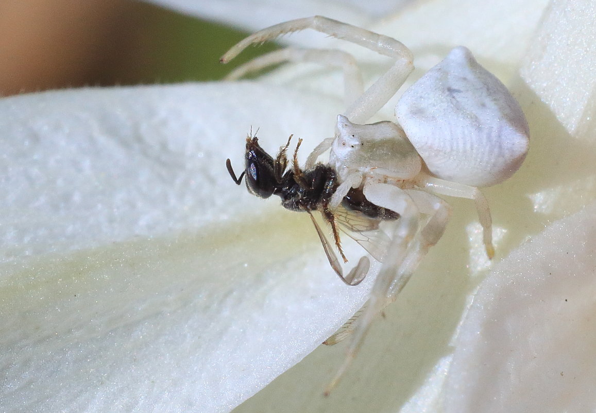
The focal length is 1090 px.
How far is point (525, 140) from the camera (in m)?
0.040
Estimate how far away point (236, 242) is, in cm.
4.2
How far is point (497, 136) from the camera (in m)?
0.041
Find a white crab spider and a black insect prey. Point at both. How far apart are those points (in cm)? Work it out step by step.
White crab spider: pixel (414, 147), depth ≈ 4.4 cm
Black insect prey: pixel (308, 195), depth ≈ 4.4 cm
Gap across the image ≈ 0.5 cm
Depth gap = 4.4 − 4.4 = 0.0 cm
Straight-line distance = √(gap across the image² + depth gap²) = √(0.5² + 0.0²) = 0.5 cm
